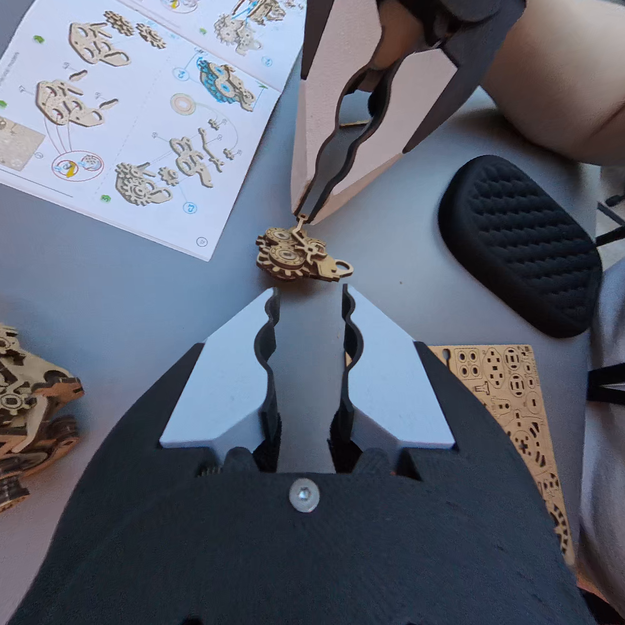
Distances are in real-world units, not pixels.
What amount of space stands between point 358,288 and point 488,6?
0.481ft

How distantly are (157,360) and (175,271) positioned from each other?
0.052 meters

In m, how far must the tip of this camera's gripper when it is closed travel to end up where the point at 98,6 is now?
0.227

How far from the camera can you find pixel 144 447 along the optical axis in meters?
0.062

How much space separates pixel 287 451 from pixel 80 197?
189 millimetres

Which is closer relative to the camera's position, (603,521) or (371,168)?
(371,168)

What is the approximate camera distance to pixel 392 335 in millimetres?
97

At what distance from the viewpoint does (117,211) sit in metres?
0.153

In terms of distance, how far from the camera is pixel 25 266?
135mm

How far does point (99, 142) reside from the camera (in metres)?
0.156

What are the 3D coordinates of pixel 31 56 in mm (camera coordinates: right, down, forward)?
(-163, -148, 152)

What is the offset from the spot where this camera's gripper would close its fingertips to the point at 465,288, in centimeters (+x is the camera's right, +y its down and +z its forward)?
(13.2, -0.7, 7.3)

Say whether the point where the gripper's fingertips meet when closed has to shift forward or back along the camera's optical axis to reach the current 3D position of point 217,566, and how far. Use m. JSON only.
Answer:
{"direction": "back", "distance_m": 0.111}

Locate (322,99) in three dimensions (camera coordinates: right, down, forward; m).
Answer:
(0.005, -0.105, 0.129)

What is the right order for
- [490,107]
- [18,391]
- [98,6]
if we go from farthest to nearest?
[490,107] > [98,6] > [18,391]

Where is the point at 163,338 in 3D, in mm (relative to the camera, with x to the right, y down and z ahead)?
(-84, 15, 148)

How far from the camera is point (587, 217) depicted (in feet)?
1.000

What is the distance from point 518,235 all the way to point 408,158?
0.388 ft

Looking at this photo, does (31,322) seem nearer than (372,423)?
No

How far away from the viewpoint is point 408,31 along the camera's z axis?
13.2cm

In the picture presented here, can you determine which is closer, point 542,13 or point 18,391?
point 18,391

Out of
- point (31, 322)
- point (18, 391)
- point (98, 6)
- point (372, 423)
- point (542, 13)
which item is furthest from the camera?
point (542, 13)

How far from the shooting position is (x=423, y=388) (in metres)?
0.076

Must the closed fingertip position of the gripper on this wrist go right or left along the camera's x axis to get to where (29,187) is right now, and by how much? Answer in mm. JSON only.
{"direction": "left", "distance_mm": 153}

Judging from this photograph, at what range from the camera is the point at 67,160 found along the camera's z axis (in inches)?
5.90

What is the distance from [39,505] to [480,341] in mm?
290

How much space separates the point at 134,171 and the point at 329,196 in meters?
0.120
